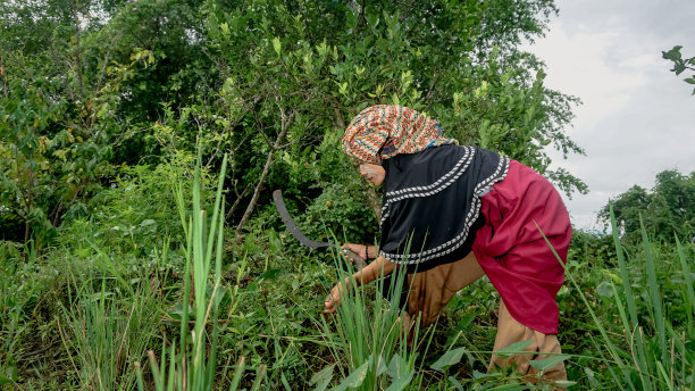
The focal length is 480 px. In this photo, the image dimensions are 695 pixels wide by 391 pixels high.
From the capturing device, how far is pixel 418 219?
6.87ft

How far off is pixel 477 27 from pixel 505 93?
31.2 inches

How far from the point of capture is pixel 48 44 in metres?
11.2

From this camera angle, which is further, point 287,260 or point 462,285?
point 287,260

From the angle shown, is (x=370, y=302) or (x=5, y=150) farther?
(x=5, y=150)

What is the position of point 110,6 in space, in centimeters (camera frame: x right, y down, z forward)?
(-566, -452, 1157)

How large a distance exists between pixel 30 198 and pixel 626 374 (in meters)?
4.74

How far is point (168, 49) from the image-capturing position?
1049 centimetres

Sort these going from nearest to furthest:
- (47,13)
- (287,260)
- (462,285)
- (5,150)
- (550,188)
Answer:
(550,188) → (462,285) → (287,260) → (5,150) → (47,13)

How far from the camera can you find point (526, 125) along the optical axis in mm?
3438

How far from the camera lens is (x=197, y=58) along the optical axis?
10.4m

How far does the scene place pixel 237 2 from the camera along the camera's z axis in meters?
7.92

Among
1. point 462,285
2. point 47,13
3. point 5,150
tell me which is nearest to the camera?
point 462,285

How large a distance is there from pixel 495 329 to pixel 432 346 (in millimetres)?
398

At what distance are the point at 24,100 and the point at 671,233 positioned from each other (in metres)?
11.7

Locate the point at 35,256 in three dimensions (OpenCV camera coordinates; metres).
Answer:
(-2.71, 0.53, 4.21)

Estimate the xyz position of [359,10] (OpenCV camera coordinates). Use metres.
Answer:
(0.09, -1.44, 3.79)

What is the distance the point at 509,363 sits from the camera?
78.5 inches

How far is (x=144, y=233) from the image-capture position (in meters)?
3.74

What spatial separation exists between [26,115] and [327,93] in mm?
2429

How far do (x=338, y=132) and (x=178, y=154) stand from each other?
248cm

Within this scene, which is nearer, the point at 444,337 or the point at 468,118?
the point at 444,337

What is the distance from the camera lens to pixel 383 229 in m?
2.29
